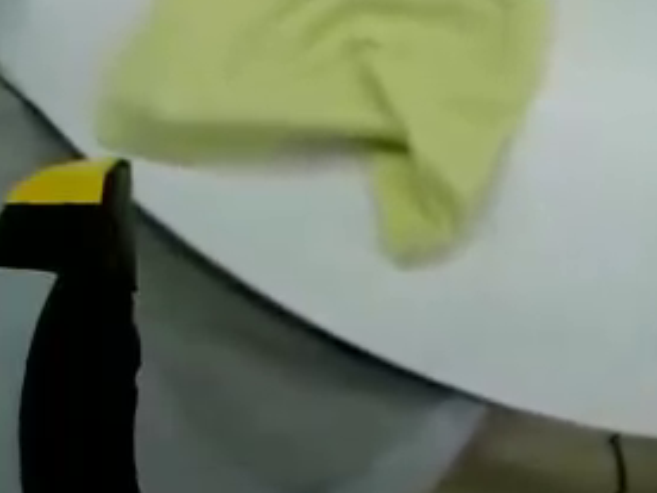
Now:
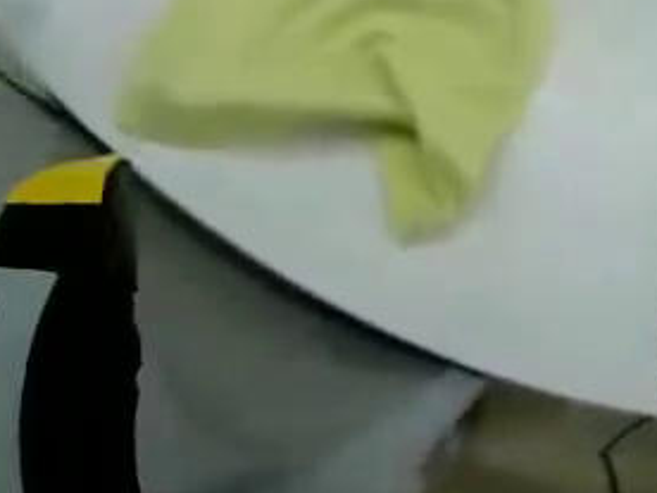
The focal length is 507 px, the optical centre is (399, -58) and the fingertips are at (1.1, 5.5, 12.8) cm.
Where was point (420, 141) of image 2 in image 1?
[412, 157]
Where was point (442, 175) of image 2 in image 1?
[435, 193]
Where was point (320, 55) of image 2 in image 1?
[305, 65]
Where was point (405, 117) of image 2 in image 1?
[397, 133]
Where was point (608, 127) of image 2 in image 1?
[610, 135]
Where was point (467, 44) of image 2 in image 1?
[458, 49]
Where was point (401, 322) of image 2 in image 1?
[398, 349]
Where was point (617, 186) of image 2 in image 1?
[619, 199]
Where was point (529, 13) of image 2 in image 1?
[523, 12]
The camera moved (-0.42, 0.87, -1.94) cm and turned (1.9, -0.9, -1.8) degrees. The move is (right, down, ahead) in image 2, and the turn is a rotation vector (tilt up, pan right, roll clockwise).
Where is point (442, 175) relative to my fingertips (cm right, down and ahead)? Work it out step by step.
Match in image 1: (435, 193)
Lens distortion: too large to triangulate
Depth by eye ~ 21.3 cm
Right of the camera ~ 2.0 cm
Down from the camera ~ 10.7 cm
From the fingertips = (right, down, depth) - fingertips = (2.0, 10.7, 21.3) - (1.1, 5.5, 12.8) = (0.9, 5.2, 8.5) cm
Is that point where the fingertips would close? no
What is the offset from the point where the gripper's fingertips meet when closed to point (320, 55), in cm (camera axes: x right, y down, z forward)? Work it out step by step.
Match in image 1: (305, 65)
Lens distortion: small
Without the rotation = (305, 65) rotated by (-1.9, 0.9, 1.8) degrees = (308, 80)
Disparity in y = 80 - 55 = 25 px
Pixels from centre = 80 - (-58) = 138 px
Depth = (focal length * move down - pixels from centre * move ahead) / disparity = (507 * 0.87 - 138 * (-1.94)) / 25 = (441.09 - (-267.72)) / 25 = 708.81 / 25 = 28.4 cm
Right of the camera ~ -4.5 cm
Down from the camera ~ 6.5 cm
From the fingertips = (right, down, depth) - fingertips = (-4.5, 6.5, 28.4) - (1.1, 5.5, 12.8) = (-5.6, 1.0, 15.6) cm
Is that point where the fingertips would close? no
